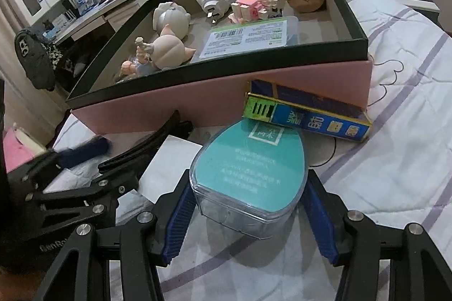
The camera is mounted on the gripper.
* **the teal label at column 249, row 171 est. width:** 4.9 cm.
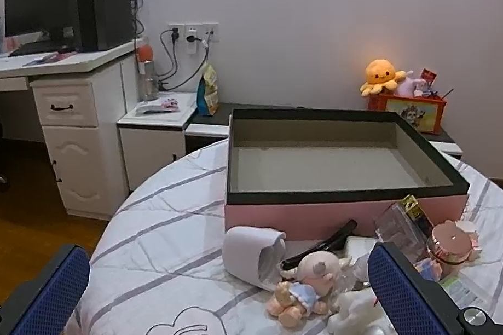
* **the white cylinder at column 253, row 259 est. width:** 5.6 cm.
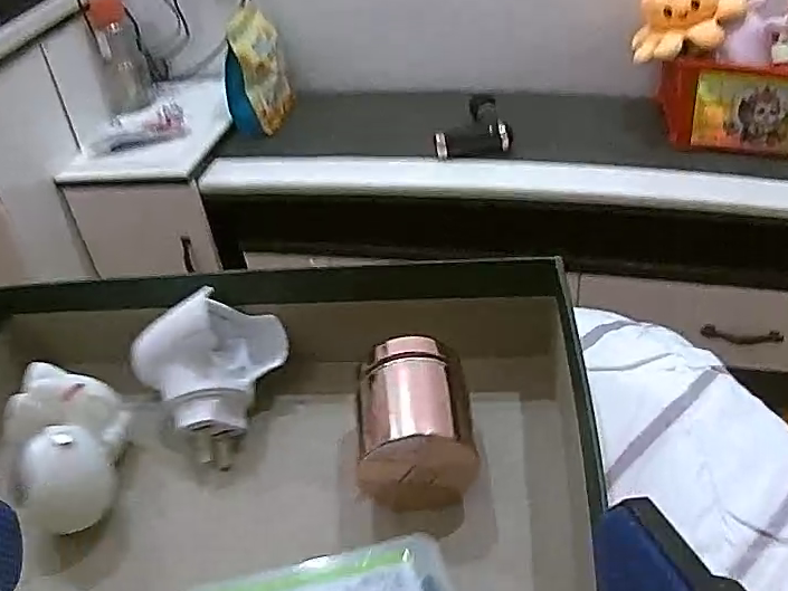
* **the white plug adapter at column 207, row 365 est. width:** 5.8 cm.
